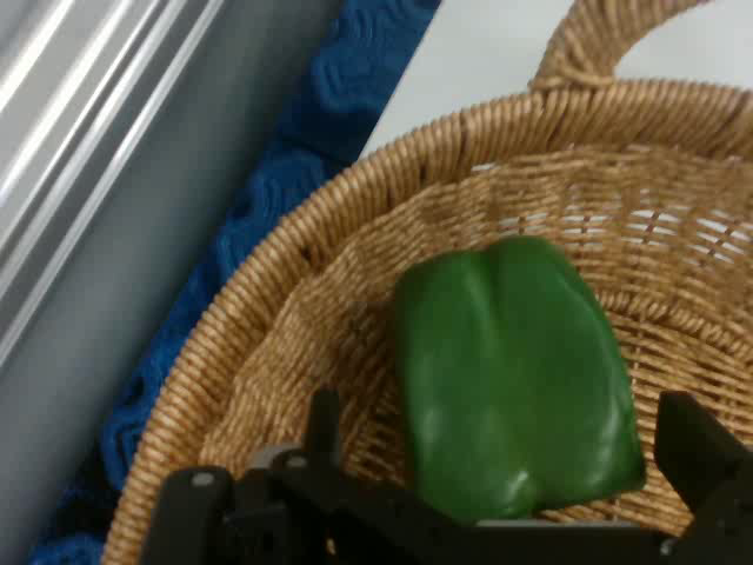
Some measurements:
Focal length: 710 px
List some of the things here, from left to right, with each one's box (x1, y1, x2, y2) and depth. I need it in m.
1. blue textured fabric: [29, 0, 439, 565], 0.534 m
2. brown wicker basket: [104, 0, 753, 564], 0.224 m
3. green bell pepper: [395, 237, 645, 523], 0.185 m

